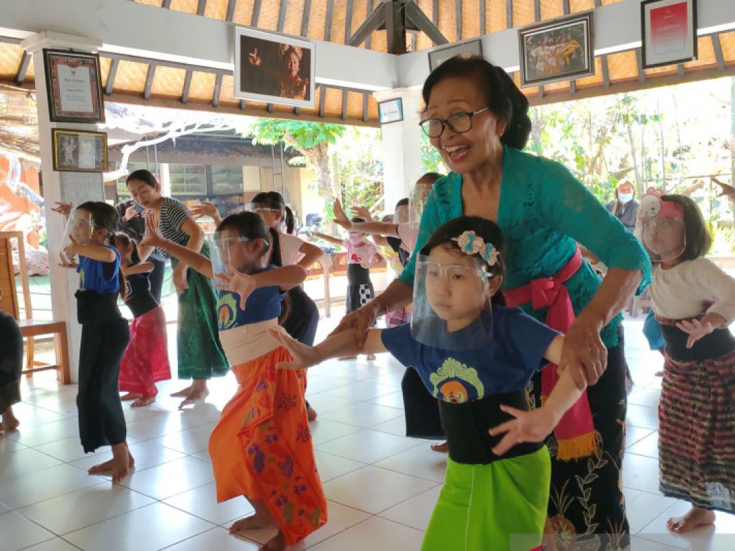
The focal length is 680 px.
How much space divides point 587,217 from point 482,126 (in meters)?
0.33

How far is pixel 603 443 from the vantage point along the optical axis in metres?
1.68

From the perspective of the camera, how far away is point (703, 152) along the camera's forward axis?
39.0 ft

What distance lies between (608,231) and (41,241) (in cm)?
1102

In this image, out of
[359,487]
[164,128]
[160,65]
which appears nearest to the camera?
[359,487]

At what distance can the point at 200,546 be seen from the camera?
8.38 feet

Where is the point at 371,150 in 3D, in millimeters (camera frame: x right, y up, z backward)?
(94, 2739, -14830)

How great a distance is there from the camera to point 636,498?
9.04 ft

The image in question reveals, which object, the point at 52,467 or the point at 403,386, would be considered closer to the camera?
the point at 403,386

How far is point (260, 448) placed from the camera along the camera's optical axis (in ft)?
8.14

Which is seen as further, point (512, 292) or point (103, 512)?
point (103, 512)

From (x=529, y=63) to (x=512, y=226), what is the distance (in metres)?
5.89

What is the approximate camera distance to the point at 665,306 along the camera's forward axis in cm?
241

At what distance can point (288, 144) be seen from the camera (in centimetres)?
1269

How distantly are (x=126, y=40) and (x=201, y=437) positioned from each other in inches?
143

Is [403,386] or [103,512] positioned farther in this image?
[103,512]

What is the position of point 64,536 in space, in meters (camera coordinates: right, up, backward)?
(-1.20, -1.04, -2.71)

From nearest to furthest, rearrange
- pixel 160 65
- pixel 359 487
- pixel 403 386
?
1. pixel 403 386
2. pixel 359 487
3. pixel 160 65

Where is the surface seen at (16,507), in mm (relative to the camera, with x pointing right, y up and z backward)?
(-1551, -1027, -3030)

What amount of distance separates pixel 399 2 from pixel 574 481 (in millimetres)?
6926

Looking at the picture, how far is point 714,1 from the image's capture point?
5.70 meters

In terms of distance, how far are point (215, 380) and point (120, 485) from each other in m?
2.23

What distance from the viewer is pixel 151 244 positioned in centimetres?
298
